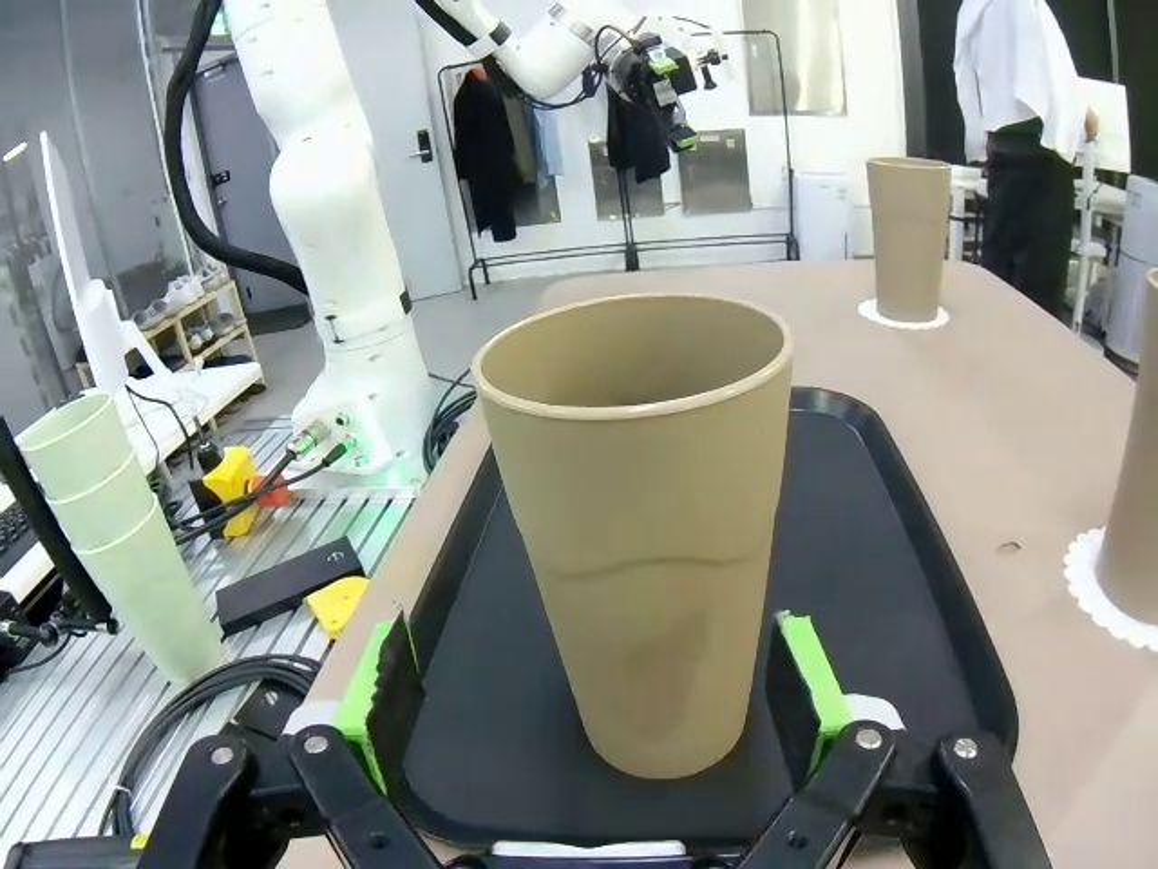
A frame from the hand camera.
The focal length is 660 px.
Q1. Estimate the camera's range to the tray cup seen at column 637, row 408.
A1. 13.8 cm

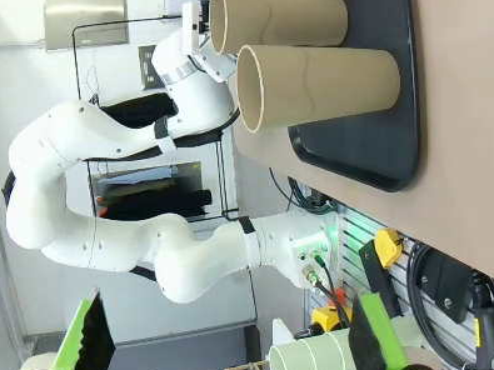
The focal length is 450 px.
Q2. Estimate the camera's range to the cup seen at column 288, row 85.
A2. 40.3 cm

